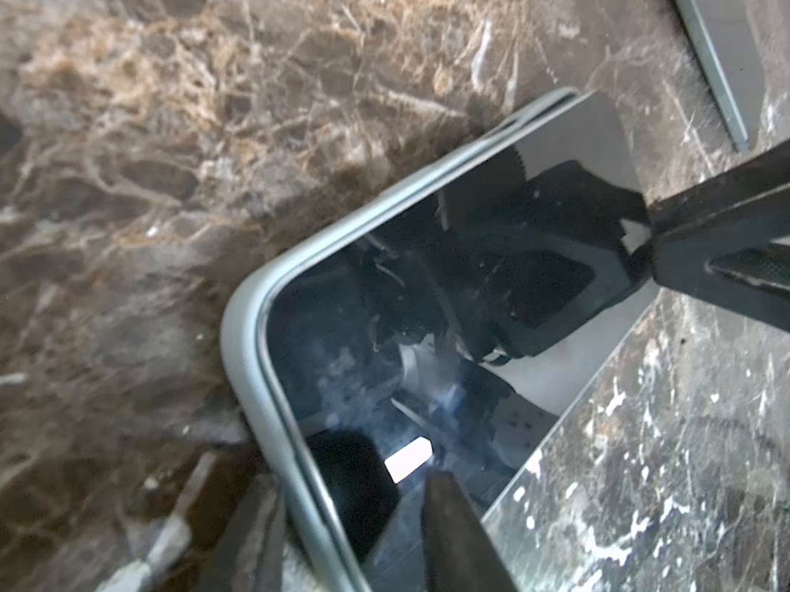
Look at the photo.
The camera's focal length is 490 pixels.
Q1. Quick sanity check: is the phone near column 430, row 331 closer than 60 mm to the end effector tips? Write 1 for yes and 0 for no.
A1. 1

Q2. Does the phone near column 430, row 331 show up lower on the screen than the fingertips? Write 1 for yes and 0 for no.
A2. 0

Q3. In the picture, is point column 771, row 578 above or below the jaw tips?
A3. below

